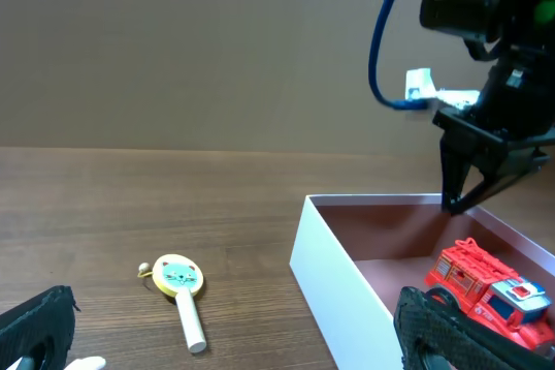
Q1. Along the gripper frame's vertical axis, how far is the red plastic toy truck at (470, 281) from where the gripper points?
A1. Move the gripper 134 mm down.

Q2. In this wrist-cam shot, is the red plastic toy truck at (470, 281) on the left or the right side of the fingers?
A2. I'm going with right.

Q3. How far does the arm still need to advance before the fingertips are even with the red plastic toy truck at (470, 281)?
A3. 156 mm in the pointing direction.

